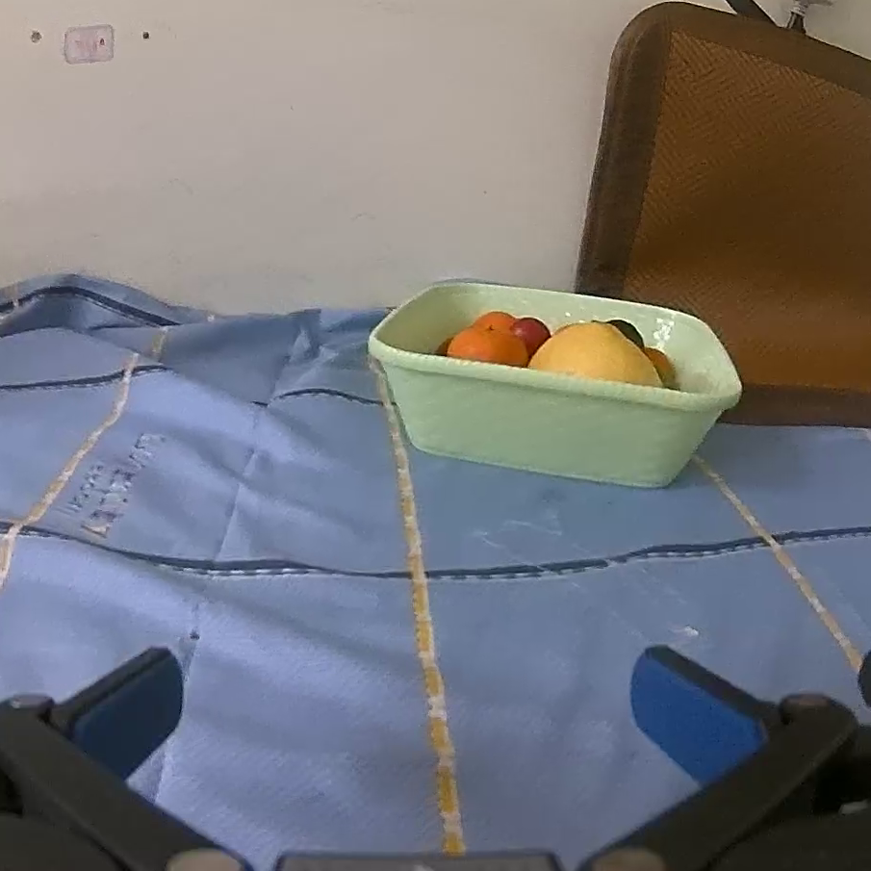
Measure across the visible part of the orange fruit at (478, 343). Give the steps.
Real size ≈ 3.6 cm
Opposite edges: (451, 340), (527, 350)
Size in pixels = √((527 - 451)² + (350 - 340)²) = 77 px
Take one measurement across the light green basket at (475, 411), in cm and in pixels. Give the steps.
Real size ≈ 15.4 cm
Opposite edges: (370, 354), (725, 408)
Size in pixels = √((725 - 370)² + (408 - 354)²) = 359 px
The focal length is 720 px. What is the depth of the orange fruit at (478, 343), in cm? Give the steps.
Depth = focal length × real size / size in pixels = 720 × 3.6 / 77 = 33.7 cm
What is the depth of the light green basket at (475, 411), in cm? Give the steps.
Depth = focal length × real size / size in pixels = 720 × 15.4 / 359 = 30.9 cm
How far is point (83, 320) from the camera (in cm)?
44.6
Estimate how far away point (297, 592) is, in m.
0.238
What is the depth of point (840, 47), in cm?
40.8
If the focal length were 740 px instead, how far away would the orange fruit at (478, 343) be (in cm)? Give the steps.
Depth = focal length × real size / size in pixels = 740 × 3.6 / 77 = 34.6 cm
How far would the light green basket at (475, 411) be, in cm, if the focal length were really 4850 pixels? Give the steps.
Depth = focal length × real size / size in pixels = 4850 × 15.4 / 359 = 208.1 cm
